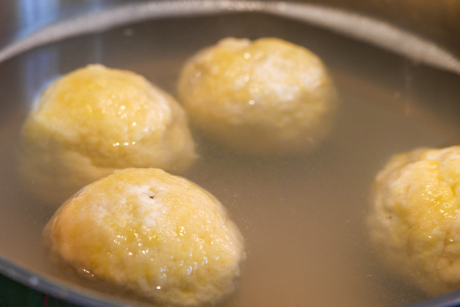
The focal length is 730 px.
(1) Okay, and how long is the golden dumpling at pixel 100,132?
Solution: 6.4 centimetres.
(2) How far away from the viewer does the golden dumpling at pixel 100,132 sit?
Solution: 27.5 centimetres.
